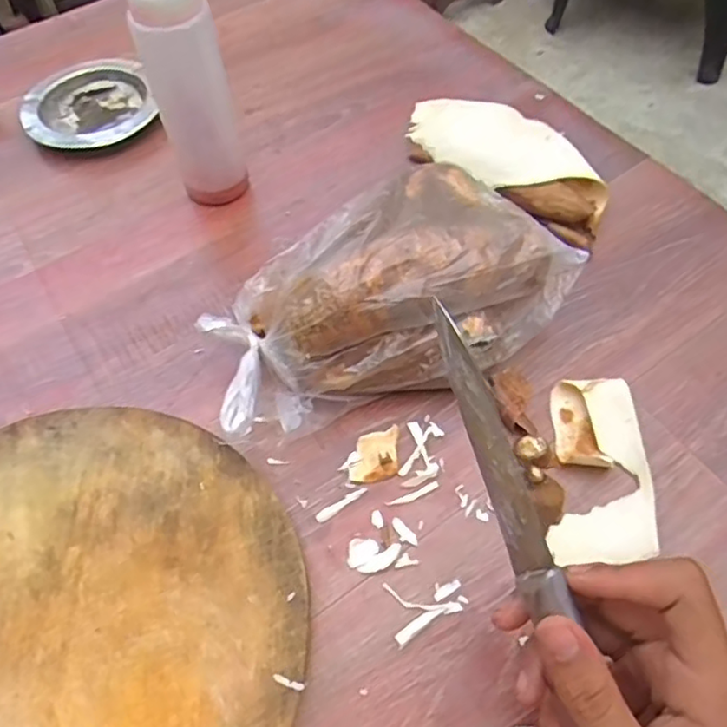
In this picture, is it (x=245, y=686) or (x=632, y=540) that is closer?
(x=245, y=686)

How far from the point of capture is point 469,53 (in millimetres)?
561

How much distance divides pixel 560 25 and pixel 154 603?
6.177 feet

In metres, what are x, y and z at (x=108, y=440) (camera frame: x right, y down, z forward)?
(-0.143, 0.043, 0.349)

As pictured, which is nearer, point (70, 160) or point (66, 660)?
point (66, 660)

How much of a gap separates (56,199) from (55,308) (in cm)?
10.4

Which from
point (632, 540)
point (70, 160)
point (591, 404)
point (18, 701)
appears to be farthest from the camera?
point (70, 160)

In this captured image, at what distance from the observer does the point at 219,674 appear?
11.37 inches

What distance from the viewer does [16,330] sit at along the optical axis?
1.344ft

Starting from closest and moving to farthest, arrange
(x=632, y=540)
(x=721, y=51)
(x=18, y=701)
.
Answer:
(x=18, y=701) → (x=632, y=540) → (x=721, y=51)

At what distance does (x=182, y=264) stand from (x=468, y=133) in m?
0.236

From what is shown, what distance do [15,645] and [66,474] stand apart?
8.5 centimetres

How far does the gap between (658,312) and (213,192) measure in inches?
12.71

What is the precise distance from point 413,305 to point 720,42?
1643 mm

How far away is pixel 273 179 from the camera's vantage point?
0.483 metres

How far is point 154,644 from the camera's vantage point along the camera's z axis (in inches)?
11.61

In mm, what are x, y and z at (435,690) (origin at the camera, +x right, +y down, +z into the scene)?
(35, 158, 301)

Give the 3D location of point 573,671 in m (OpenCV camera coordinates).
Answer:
(0.077, 0.114, 0.230)

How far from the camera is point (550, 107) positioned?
513mm

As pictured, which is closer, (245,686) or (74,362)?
(245,686)

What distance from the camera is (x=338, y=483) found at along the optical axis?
35.3cm

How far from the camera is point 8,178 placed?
1.582 feet

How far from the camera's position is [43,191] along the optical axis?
47.5 cm
